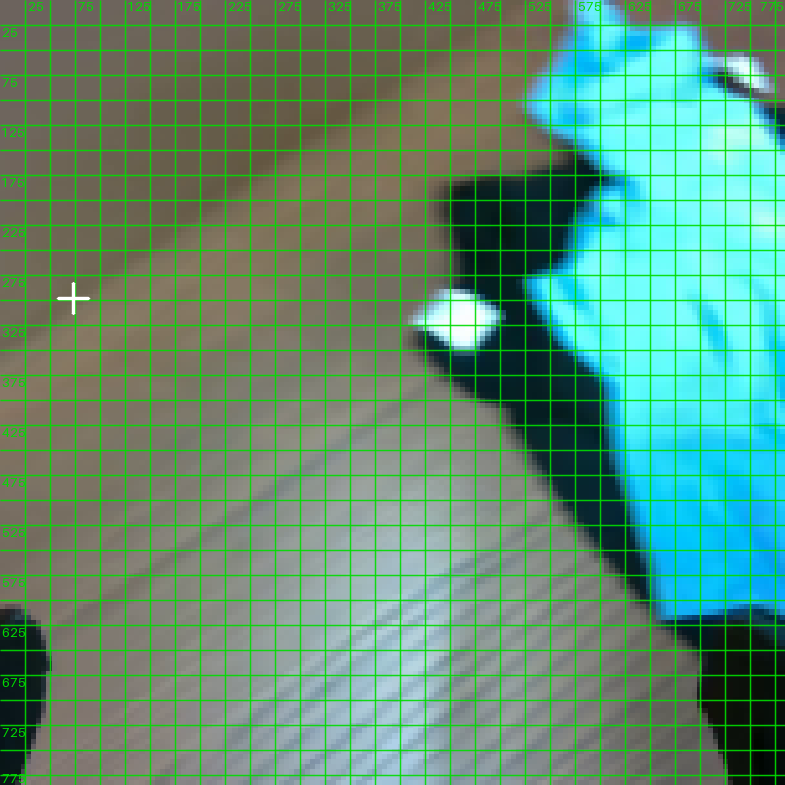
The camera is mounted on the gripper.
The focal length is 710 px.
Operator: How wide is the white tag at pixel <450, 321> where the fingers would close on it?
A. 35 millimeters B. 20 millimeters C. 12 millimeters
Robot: A. 35 millimeters
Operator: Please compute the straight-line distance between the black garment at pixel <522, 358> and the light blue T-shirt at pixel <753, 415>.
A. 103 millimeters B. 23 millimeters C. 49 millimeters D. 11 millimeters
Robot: A. 103 millimeters
